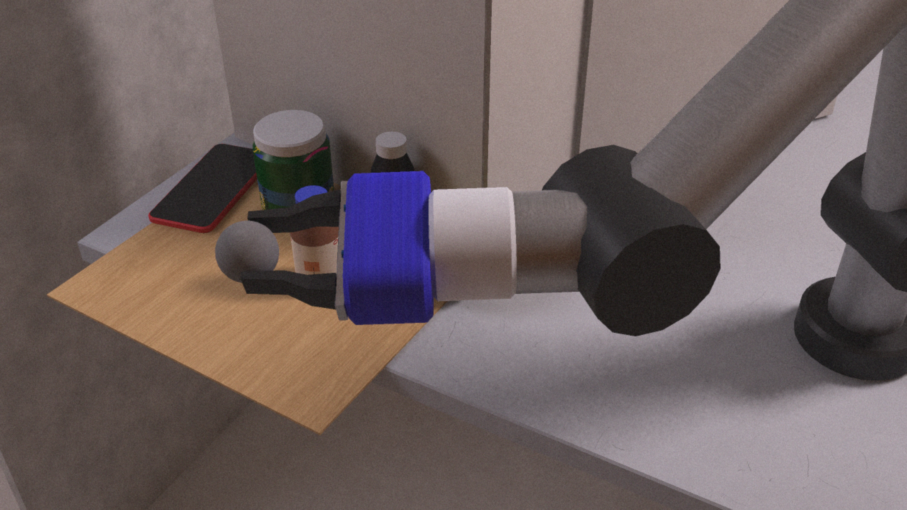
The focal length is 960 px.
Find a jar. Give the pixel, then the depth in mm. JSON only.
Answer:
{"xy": [290, 156], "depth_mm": 969}

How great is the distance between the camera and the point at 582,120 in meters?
1.03

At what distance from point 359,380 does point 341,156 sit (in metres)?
0.30

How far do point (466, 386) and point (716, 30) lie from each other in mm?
492

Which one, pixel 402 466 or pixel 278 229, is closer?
pixel 278 229

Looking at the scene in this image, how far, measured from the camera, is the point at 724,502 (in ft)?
2.44

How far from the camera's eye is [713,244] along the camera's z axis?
1.866 feet

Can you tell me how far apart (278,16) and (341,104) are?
0.364 feet

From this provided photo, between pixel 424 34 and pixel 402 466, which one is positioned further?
pixel 402 466

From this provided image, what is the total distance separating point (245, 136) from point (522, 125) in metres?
0.37

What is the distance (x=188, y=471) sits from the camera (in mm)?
1874

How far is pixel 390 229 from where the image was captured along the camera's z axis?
1.915 feet

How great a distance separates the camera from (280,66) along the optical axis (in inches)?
40.91

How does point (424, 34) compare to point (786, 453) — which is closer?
point (786, 453)

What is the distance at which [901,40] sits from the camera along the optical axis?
67.6 centimetres

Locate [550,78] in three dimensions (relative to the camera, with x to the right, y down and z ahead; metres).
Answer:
(0.096, -0.176, 0.957)

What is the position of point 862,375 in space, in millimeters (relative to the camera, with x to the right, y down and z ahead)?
(356, 105, 838)

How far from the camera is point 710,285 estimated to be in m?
0.59
